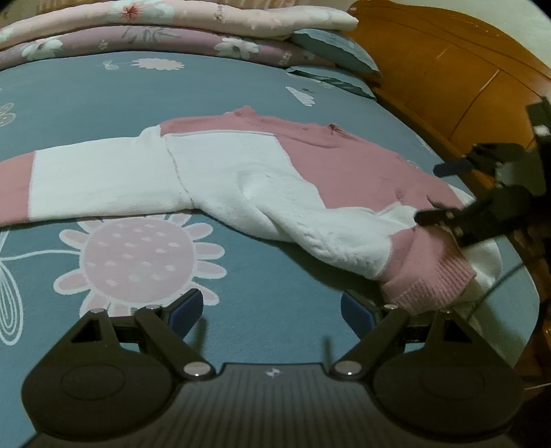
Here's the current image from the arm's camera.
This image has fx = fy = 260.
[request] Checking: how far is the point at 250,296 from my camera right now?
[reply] 7.9 inches
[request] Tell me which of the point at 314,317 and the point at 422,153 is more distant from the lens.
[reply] The point at 422,153
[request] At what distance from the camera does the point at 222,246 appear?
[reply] 8.9 inches
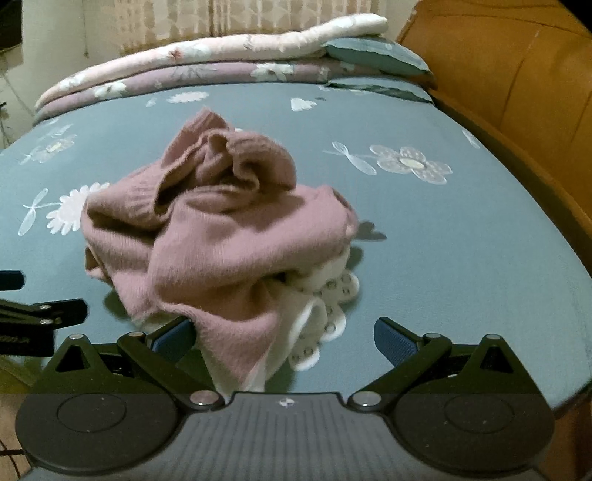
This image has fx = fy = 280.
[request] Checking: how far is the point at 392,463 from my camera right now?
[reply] 1.4 inches
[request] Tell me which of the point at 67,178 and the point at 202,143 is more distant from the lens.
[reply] The point at 67,178
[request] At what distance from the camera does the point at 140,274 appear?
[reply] 6.2 inches
